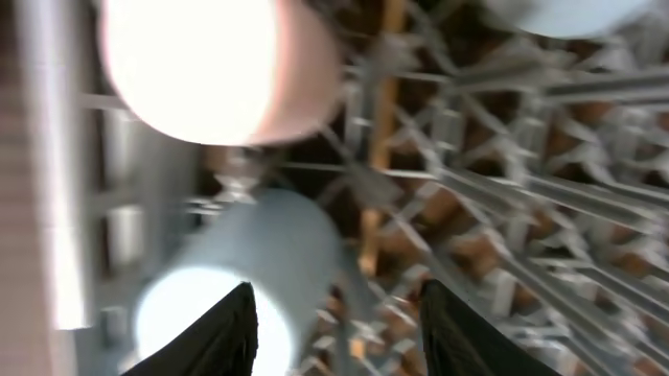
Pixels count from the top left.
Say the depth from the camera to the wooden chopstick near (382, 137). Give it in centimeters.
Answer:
19.3 cm
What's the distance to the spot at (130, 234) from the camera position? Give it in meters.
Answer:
0.147 m
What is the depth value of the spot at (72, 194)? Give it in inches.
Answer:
4.3 in
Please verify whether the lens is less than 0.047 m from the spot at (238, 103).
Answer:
No
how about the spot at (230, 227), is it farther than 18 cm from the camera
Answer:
No
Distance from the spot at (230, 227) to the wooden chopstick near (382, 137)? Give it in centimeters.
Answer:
9.8 cm
